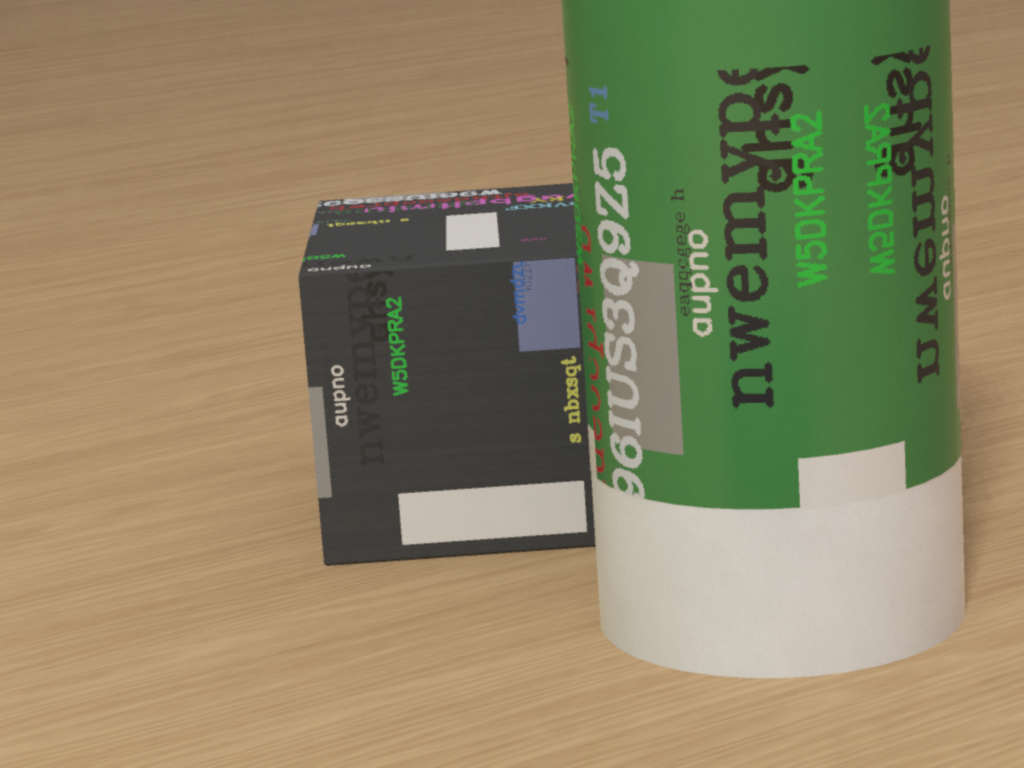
Prompt: Report the depth value at the surface at <704, 343>. I need it in centimeters.
Response: Around 58.0 centimeters.

Prompt: Which is closer: the surface at <721, 466>, the surface at <524, 234>?
Response: The surface at <721, 466>, by the look of it.

Prompt: Q: distance between the surface at <655, 574> and the surface at <717, 254>, in centimeters?
Response: It's about 7.8 centimeters.

Prompt: Let me know the depth of the surface at <475, 457>. I need it in centimeters.
Response: Roughly 69.0 centimeters.

Prompt: Camera distance of the surface at <717, 254>, in centimeters?
Response: Roughly 57.4 centimeters from the viewpoint.

Prompt: How far does the surface at <970, 372> lie from the point of view of this shot, in centimeters?
Response: 84.6 centimeters from the camera.

Prompt: Measure how far the surface at <721, 466> and the surface at <524, 234> are from each other. I need it in centimeters.
Response: Best guess: 14.1 centimeters.

